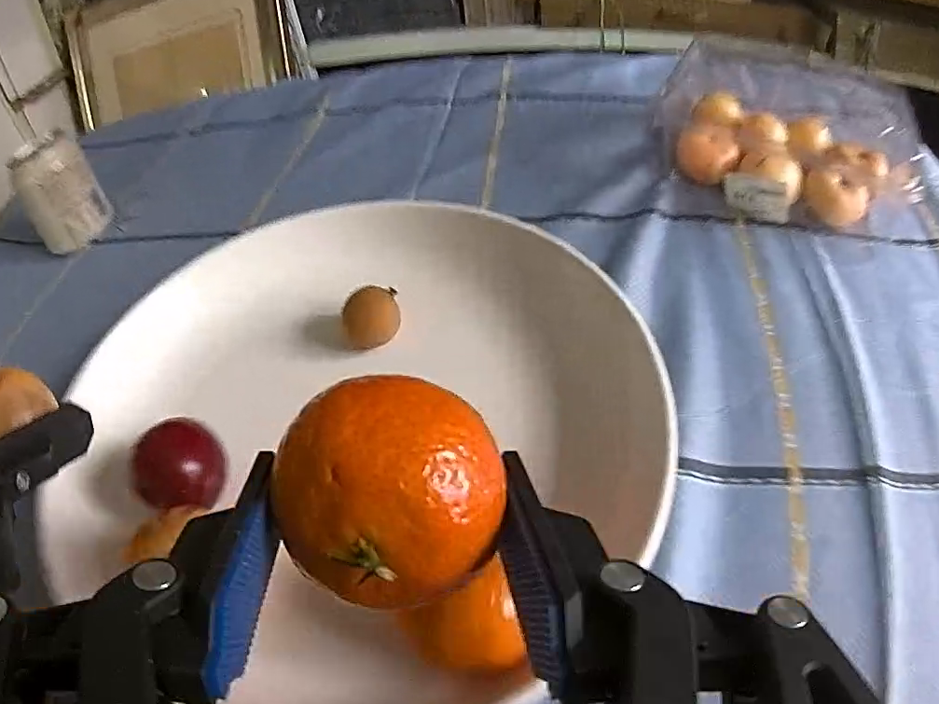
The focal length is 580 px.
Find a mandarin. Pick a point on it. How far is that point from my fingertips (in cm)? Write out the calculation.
Where the fingertips would meet: at (389, 484), depth ≈ 12.9 cm
Mandarin: at (386, 476), depth ≈ 9.5 cm
Forward = object depth - fingertip depth = 9.5 - 12.9 = -3.4 cm
Right of the fingertips ≈ -0.1 cm
Down from the fingertips ≈ -1.1 cm
Distance = √(forward² + right² + down²) = √((-3.4)² + (-0.1)² + (-1.1)²) = 3.6 cm
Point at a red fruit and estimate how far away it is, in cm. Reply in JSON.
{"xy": [179, 462], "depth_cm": 20.4}
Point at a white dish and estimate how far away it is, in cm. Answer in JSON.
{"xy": [516, 324], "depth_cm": 25.9}
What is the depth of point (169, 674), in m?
0.061
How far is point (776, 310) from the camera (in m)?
0.242
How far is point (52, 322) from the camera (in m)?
0.362
